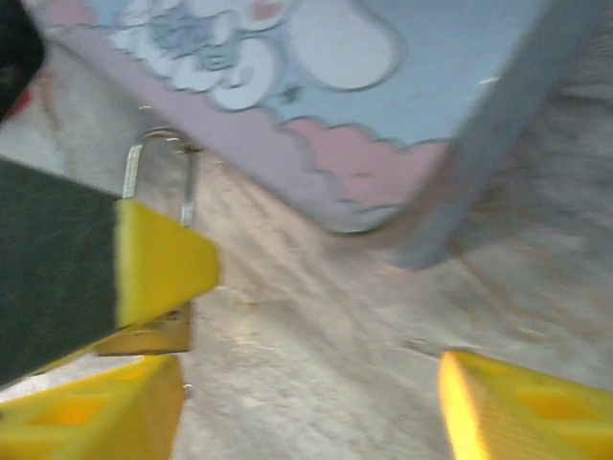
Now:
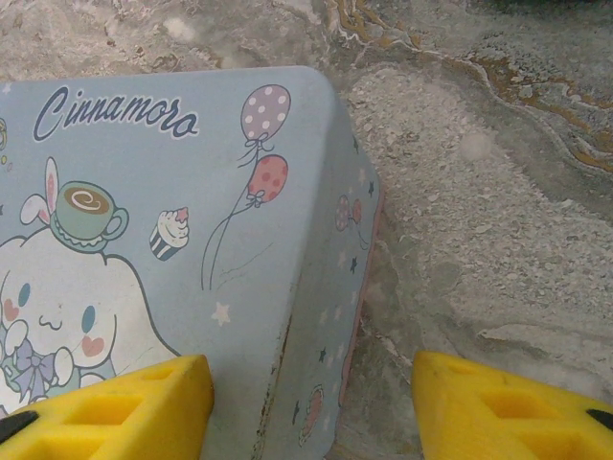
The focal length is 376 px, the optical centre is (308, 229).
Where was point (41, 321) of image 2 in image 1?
out of view
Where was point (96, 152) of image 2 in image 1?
out of view
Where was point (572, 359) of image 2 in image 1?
out of view
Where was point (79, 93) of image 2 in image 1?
out of view
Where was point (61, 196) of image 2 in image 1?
out of view
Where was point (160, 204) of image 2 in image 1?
out of view
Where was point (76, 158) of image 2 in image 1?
out of view
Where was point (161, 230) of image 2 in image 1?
out of view
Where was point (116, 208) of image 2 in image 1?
out of view
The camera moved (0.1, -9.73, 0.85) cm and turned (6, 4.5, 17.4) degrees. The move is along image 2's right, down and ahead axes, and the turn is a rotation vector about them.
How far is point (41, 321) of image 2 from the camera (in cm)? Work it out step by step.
Match in image 1: out of view, so can't triangulate
Depth by eye ≈ 11.7 cm
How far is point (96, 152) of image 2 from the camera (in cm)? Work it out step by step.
Match in image 1: out of view, so can't triangulate
Depth by eye ≈ 12.5 cm
